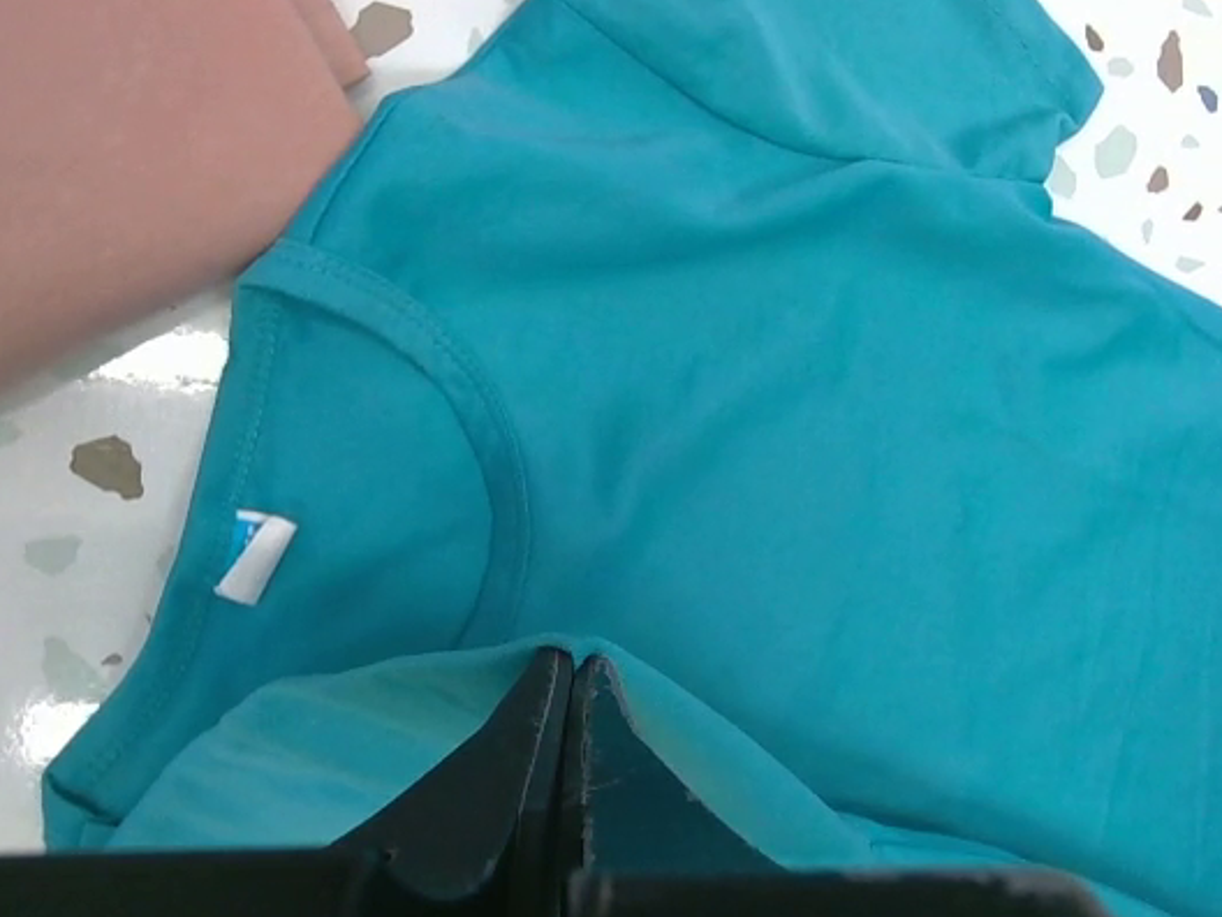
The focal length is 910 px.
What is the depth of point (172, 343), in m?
0.242
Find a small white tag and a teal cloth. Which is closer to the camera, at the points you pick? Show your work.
Small white tag: at (262, 536), depth: about 25.2 cm
Teal cloth: at (688, 339), depth: about 28.3 cm
Comparison: 25.2 < 28.3
Closer to the camera: small white tag
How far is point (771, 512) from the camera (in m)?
0.298
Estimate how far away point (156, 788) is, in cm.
24.5
